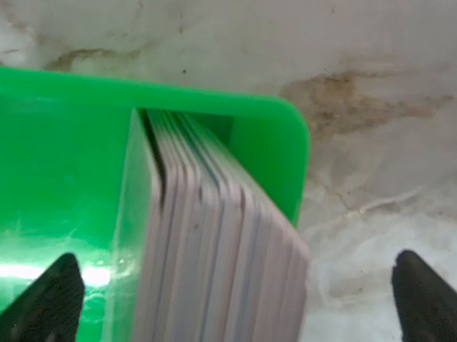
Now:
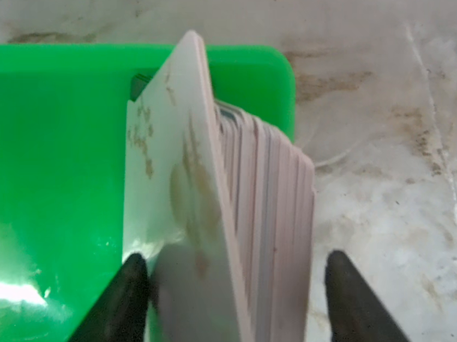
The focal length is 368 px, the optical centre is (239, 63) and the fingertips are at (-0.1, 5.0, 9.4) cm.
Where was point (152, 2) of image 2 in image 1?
[197, 17]
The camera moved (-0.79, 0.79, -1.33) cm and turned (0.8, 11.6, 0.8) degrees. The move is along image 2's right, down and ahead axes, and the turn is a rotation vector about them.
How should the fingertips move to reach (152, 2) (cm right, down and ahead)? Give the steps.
In image 1: (197, 17)
Lens distortion: small
With the camera's turn undone = (197, 17) rotated by (-0.8, -11.6, -0.8) degrees = (118, 21)
Parallax in x = 118 - 152 = -34 px
Pixels from centre = 118 - 239 = -121 px
Depth = (focal length · move right - pixels from centre · move ahead) / parallax = (368 · (-0.79) - (-121) · (-1.33)) / (-34) = (-290.72 - 160.93) / (-34) = -451.65 / (-34) = 13.3 cm
Right of the camera = (x - centre x) · depth / focal length = (152 - 239) · 13.3 / 368 = -3.1 cm
Down from the camera = (y - centre y) · depth / focal length = (2 - 63) · 13.3 / 368 = -2.2 cm
Offset = (right, down, depth) - fingertips = (-3.1, -2.2, 13.3) - (-0.1, 5.0, 9.4) = (-3.0, -7.2, 3.9) cm
If I closed now, would that point be between the fingertips? no
